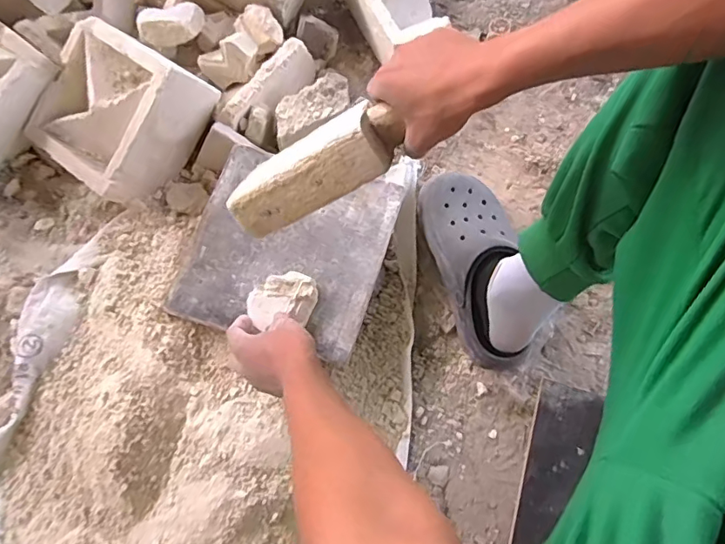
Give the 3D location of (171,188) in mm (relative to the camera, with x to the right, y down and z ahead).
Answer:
(-270, -120, 762)

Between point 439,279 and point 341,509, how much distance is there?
0.444m

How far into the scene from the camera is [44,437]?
2.234 feet

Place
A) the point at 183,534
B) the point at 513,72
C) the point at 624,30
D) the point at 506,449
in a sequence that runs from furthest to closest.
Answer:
1. the point at 506,449
2. the point at 183,534
3. the point at 513,72
4. the point at 624,30

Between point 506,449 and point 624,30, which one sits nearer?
point 624,30

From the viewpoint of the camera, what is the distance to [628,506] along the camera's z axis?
1.069 ft

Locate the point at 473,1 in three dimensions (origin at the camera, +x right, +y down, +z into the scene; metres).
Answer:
(0.194, -0.471, 0.871)

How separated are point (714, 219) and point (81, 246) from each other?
751 millimetres

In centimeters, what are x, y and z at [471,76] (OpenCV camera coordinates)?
(7.8, -13.9, 35.6)

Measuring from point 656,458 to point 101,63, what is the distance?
30.95 inches

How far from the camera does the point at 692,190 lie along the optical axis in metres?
0.364

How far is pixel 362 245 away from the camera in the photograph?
2.189 feet

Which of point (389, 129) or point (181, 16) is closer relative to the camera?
point (389, 129)

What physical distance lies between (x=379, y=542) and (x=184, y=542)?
401 mm

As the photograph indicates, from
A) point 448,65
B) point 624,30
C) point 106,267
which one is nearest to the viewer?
point 624,30

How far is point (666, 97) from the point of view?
351mm

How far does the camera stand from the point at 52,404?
2.243 ft

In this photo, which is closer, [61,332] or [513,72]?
[513,72]

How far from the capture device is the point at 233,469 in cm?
60.5

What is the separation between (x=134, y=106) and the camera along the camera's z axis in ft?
2.303

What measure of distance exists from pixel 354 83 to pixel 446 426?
55.7cm

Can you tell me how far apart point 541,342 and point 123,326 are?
54.0 centimetres

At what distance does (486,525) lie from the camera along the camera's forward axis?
2.046ft
